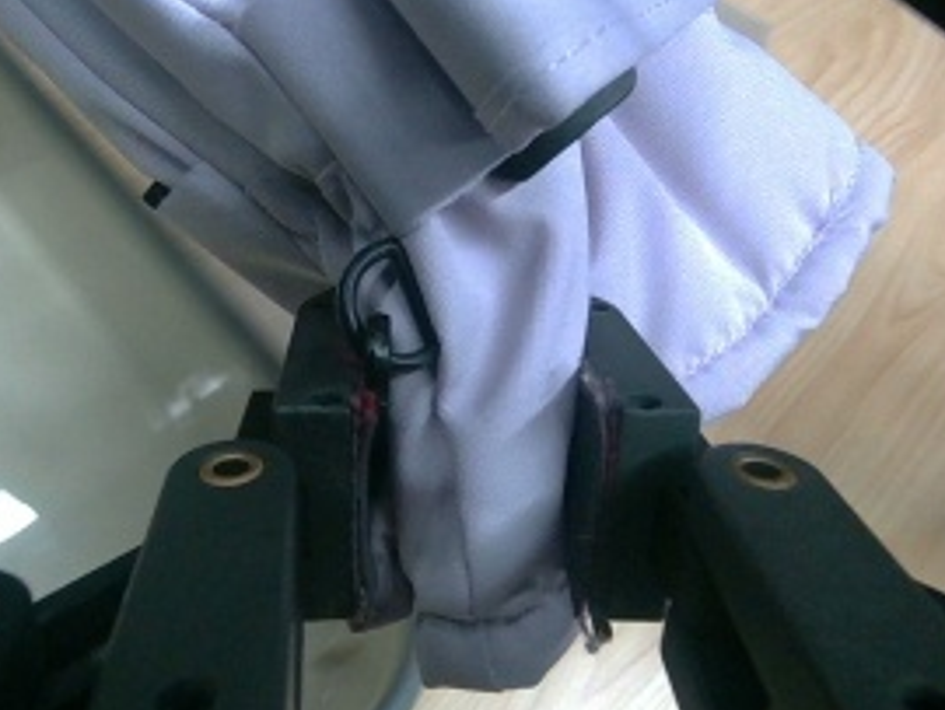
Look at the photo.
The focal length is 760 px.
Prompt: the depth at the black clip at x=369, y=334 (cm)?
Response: approximately 8.5 cm

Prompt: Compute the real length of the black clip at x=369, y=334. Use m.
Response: approximately 0.014 m

